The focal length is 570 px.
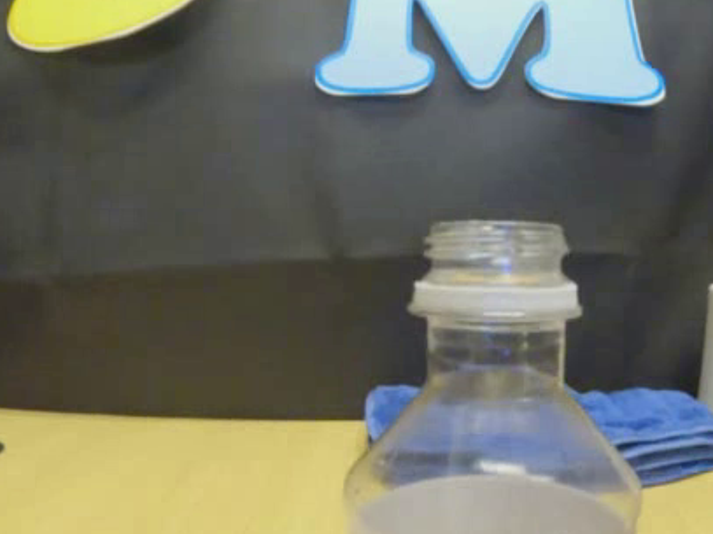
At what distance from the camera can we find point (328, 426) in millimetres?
561

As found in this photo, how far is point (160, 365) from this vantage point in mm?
583

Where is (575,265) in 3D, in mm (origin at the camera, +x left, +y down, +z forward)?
(-221, -6, 538)

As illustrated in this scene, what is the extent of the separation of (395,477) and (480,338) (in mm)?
35

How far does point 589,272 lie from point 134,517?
1.617ft

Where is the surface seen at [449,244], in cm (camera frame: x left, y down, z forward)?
(-1.9, -0.5, 11.2)

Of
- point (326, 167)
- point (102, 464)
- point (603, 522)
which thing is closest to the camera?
point (603, 522)

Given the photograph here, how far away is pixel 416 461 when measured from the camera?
100 mm

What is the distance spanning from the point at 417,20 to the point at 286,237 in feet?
0.979

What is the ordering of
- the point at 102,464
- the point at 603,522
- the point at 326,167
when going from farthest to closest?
the point at 326,167 → the point at 102,464 → the point at 603,522

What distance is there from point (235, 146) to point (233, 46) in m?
0.136

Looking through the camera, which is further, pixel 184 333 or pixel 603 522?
pixel 184 333

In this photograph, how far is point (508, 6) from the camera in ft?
1.776

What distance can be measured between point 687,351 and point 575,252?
0.181 m

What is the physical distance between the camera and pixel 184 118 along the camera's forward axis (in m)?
0.577

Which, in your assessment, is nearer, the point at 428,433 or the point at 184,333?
the point at 428,433

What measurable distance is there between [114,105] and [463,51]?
1.285 feet

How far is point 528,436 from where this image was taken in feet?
0.318

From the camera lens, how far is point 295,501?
1.260ft

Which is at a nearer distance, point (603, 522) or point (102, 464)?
point (603, 522)

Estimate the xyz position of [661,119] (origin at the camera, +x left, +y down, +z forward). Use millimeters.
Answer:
(-317, -195, 524)

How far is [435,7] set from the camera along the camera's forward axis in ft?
1.803

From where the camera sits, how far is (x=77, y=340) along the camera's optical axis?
0.593 metres
